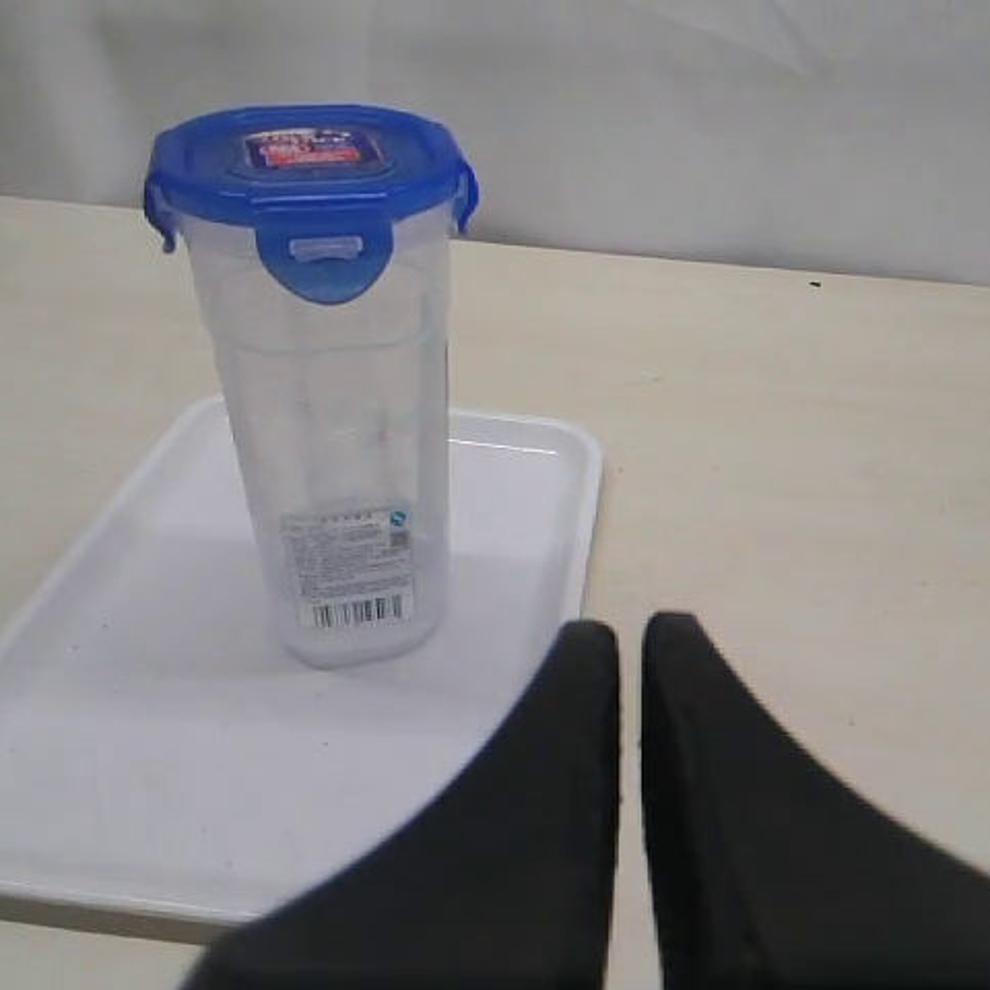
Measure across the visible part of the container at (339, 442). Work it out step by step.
Physical span ≈ 18.0 cm
Edge pixels: (281, 105), (444, 607)
Span in the image = sqrt((444 - 281)^2 + (607 - 105)^2) = 528 px
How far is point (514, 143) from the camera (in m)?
0.662
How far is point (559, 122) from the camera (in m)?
0.651
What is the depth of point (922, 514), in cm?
46.1
